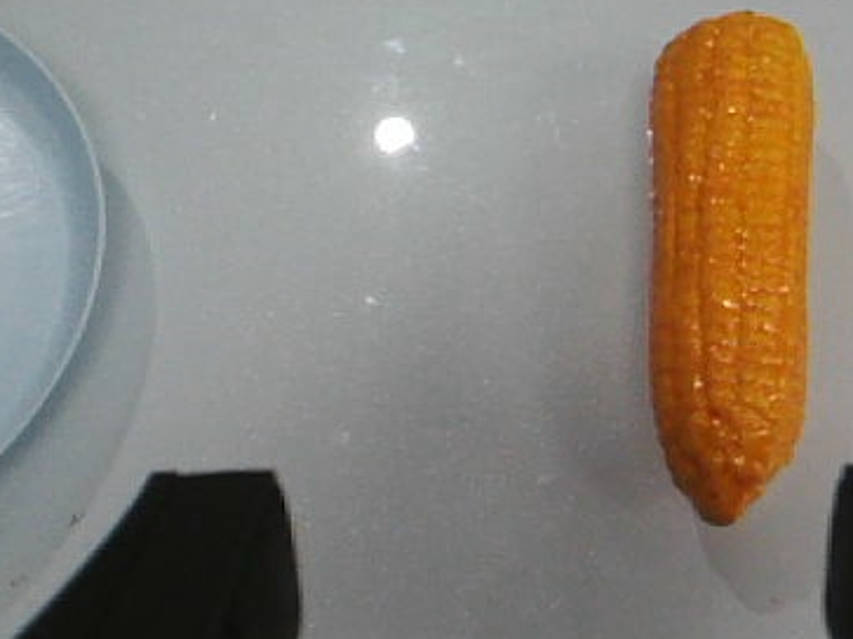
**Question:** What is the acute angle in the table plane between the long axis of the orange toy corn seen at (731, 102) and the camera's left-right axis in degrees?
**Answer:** 83

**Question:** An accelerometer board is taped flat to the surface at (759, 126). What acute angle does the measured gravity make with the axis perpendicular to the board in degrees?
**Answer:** 13

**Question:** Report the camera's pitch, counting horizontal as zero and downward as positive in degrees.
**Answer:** 66

